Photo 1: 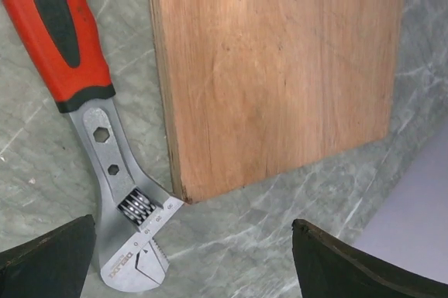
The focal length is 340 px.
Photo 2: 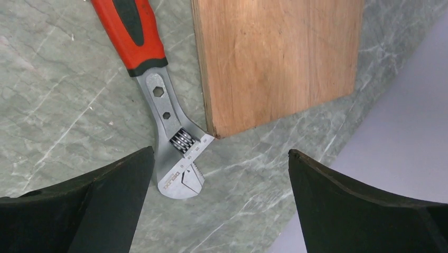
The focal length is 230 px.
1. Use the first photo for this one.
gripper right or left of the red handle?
right
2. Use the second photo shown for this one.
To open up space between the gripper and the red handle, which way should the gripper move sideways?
right
